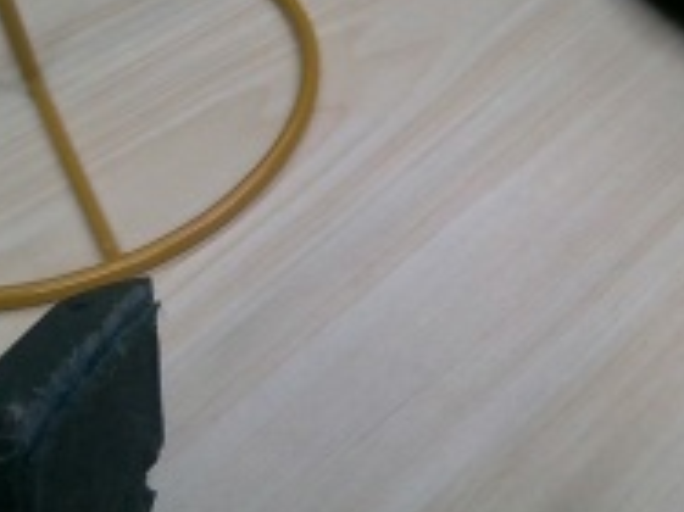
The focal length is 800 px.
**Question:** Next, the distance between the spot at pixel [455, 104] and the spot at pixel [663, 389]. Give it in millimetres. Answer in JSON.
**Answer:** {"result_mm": 99}

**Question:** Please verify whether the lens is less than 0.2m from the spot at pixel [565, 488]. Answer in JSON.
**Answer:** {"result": true}

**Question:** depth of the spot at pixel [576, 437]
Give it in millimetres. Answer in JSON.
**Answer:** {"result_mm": 161}

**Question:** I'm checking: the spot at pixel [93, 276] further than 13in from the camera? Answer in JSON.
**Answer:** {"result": false}

